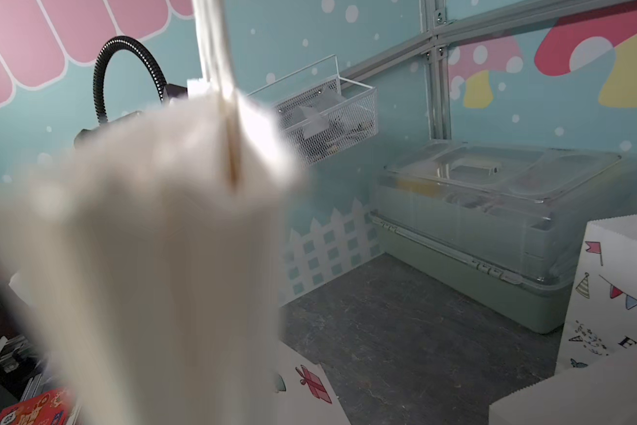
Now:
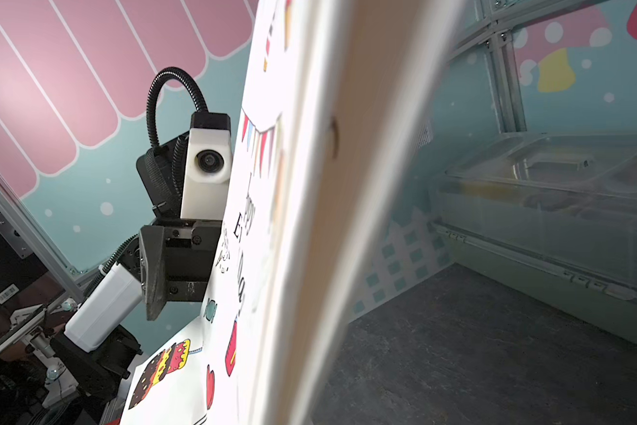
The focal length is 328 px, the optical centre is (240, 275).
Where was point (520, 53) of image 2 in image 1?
[453, 69]
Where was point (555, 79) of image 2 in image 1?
[477, 97]
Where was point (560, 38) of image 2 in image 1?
[484, 61]
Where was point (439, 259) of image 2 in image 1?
[372, 249]
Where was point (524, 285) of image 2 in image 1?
[440, 273]
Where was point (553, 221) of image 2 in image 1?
[468, 216]
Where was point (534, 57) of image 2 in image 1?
[463, 75]
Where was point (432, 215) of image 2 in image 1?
[369, 207]
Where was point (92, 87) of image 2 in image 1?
[36, 20]
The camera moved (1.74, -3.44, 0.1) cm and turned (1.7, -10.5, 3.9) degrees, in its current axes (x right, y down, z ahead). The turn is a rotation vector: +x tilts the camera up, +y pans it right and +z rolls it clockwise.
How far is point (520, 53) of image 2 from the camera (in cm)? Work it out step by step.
Match in image 1: (453, 69)
Lens distortion: small, but non-square pixels can throw off triangulation
Depth by eye ≈ 64.3 cm
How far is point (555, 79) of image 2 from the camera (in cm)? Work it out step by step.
Match in image 1: (477, 97)
Lens distortion: small, but non-square pixels can throw off triangulation
Depth by eye ≈ 60.8 cm
